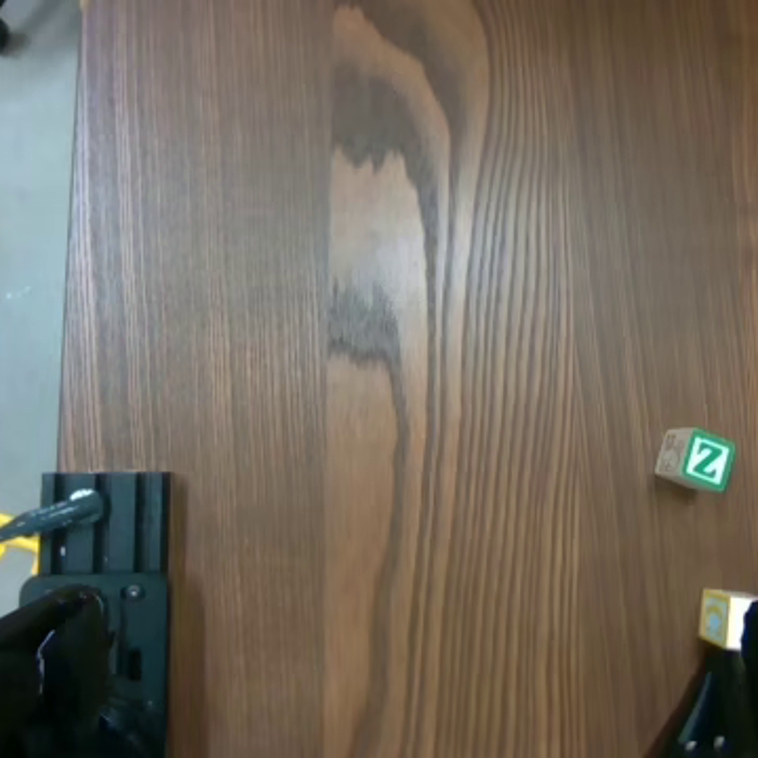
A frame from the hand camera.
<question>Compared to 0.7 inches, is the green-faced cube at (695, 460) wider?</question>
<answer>Yes.</answer>
